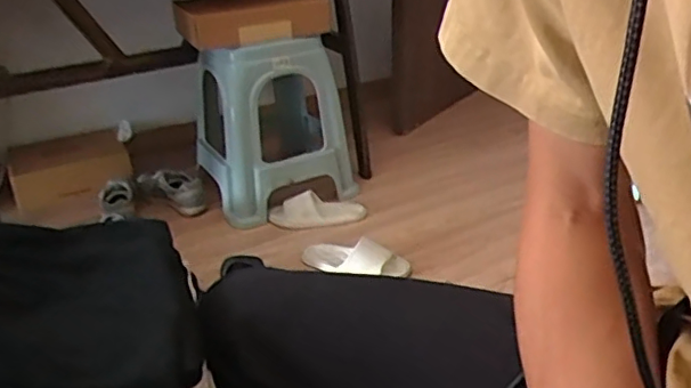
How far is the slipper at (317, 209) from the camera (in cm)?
174.6
